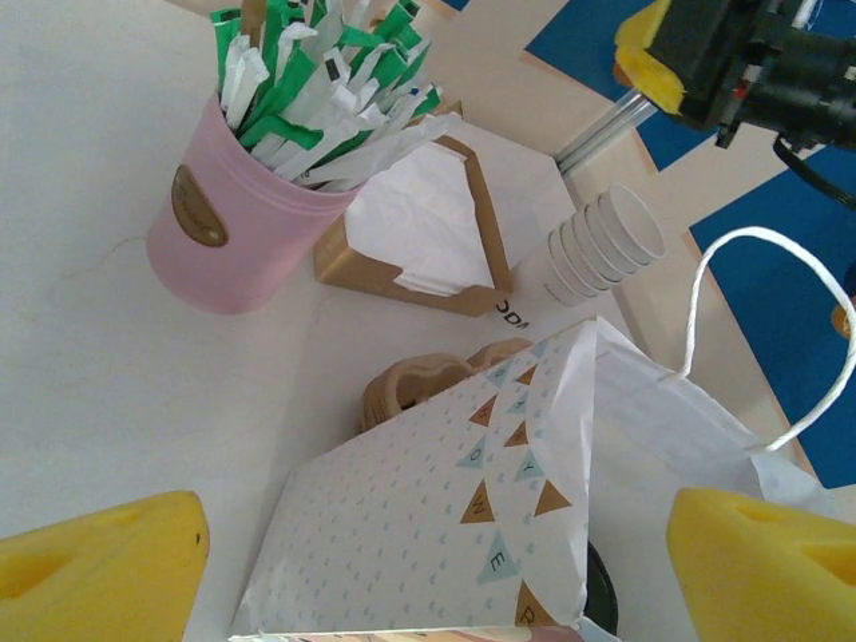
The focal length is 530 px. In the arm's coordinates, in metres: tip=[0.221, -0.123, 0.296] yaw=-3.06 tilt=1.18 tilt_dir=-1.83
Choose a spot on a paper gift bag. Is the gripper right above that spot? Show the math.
Paper gift bag: pixel (444, 520)
Spot straight below the gripper: (109, 631)
Offset right in the image ≈ 0.068 m
Offset up in the image ≈ 0.027 m
Image right, in the arm's axes = (cos(yaw), sin(yaw)) = (cos(-3.06), sin(-3.06)) = (-0.997, -0.082)
Image up, in the arm's axes = (-sin(yaw), cos(yaw)) = (0.082, -0.997)
Move = offset right × image right + offset up × image up = 0.068 × (-0.997, -0.082) + 0.027 × (0.082, -0.997) = (-0.066, -0.032) m
Goal = tip + move = (0.221, -0.123) + (-0.066, -0.032) = (0.155, -0.155) m
Distance to move = √((-0.066)² + (-0.032)²) = 0.073 m
Lined up (within 0.02 m)? 0.073 ≥ 0.02, so no
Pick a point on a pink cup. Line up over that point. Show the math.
Pink cup: pixel (236, 226)
Spot straight below the gripper: (109, 631)
Offset right in the image ≈ -0.014 m (as if seen from straight overhead; perspective puts the point's pixel right of the landing spot)
Offset up in the image ≈ 0.210 m
Image right, in the arm's axes = (cos(yaw), sin(yaw)) = (cos(-3.06), sin(-3.06)) = (-0.997, -0.082)
Image up, in the arm's axes = (-sin(yaw), cos(yaw)) = (0.082, -0.997)
Move = offset right × image right + offset up × image up = -0.014 × (-0.997, -0.082) + 0.210 × (0.082, -0.997) = (0.031, -0.208) m
Goal = tip + move = (0.221, -0.123) + (0.031, -0.208) = (0.252, -0.331) m
Distance to move = √(0.031² + (-0.208)²) = 0.210 m
Lined up already (within 0.02 m)? 0.210 ≥ 0.02, so no
